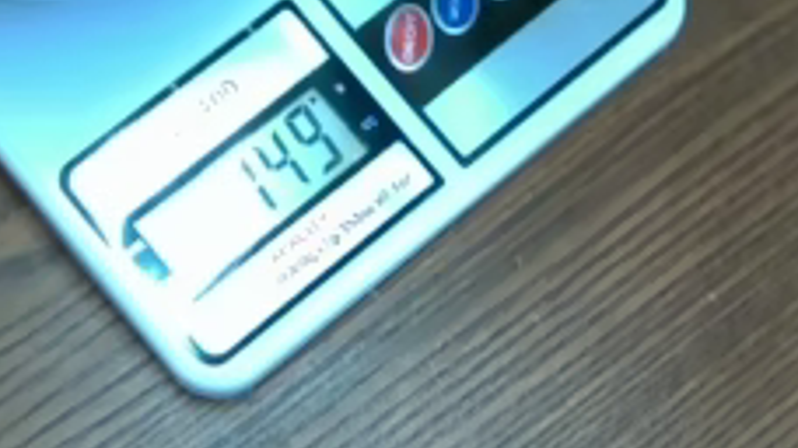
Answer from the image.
**Question:** Is the display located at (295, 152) wider than 4.7 cm across? (Y/N)
**Answer:** N.

**Question:** Which is it in the photo: is the white scale located at (257, 82) up or down from the display?
**Answer:** Up.

**Question:** which way must the white scale located at (257, 82) travel sideways to end up centred in the photo?
**Answer:** Right.

